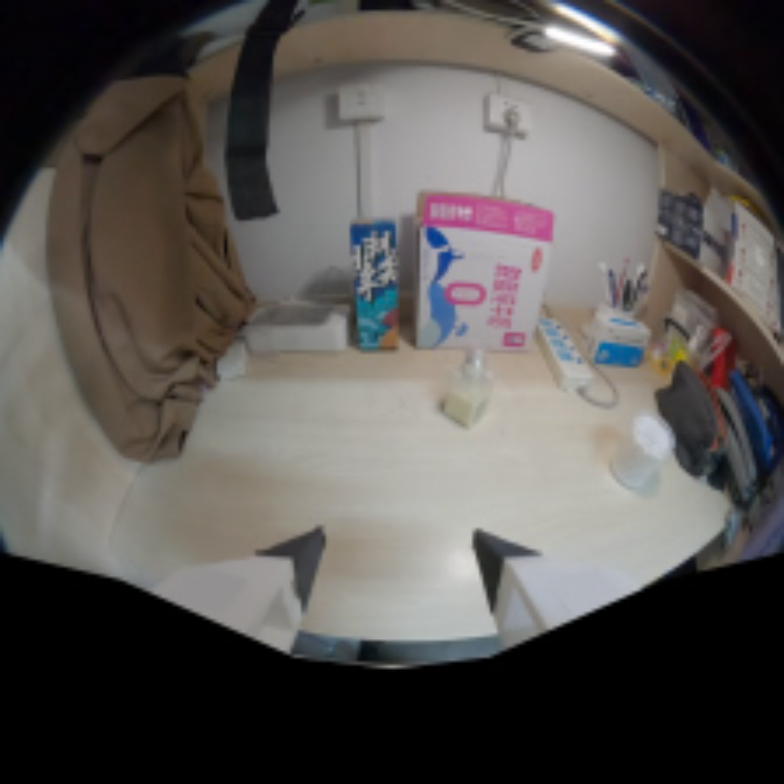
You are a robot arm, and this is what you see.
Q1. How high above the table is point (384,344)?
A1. 1.7 centimetres

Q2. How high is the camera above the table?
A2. 30.7 centimetres

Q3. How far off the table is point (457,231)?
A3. 22.3 centimetres

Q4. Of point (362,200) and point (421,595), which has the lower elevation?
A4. point (421,595)

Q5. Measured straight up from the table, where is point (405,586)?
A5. 0.0 centimetres

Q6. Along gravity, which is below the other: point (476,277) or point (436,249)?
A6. point (476,277)

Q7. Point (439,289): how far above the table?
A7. 12.2 centimetres

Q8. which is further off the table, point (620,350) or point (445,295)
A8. point (445,295)

